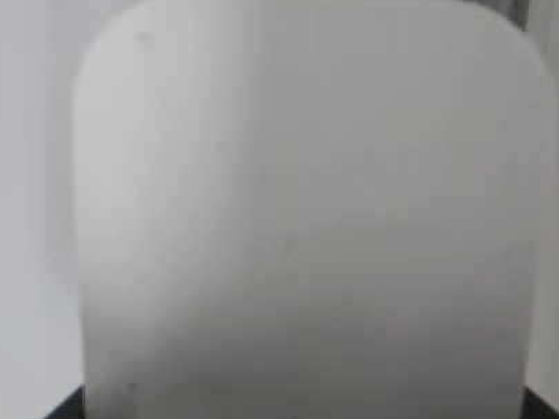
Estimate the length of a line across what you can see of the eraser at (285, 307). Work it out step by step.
Real span ~ 5.8 cm
Endpoints: (81, 307), (530, 307)
Span in the image = 530 - 81 = 449 px
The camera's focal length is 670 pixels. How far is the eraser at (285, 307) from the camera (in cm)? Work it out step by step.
Depth = focal length * real span / span in the image = 670 * 5.8 / 449 = 8.7 cm
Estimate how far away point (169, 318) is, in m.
0.09
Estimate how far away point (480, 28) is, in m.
0.08
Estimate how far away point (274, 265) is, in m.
0.08
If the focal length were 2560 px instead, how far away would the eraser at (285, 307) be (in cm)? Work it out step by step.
Depth = focal length * real span / span in the image = 2560 * 5.8 / 449 = 33.1 cm
